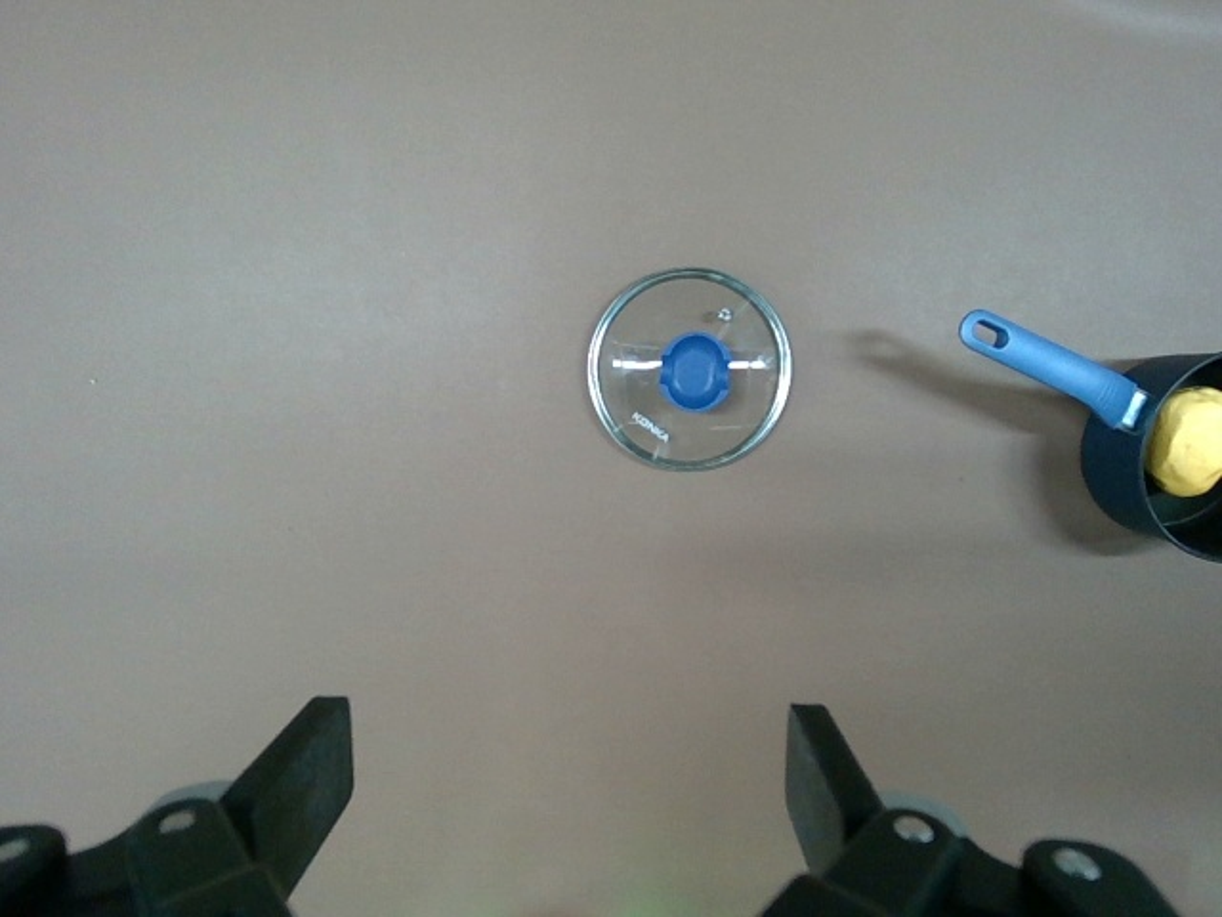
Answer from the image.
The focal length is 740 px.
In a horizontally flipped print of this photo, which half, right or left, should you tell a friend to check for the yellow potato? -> left
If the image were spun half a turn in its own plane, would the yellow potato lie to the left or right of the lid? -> left
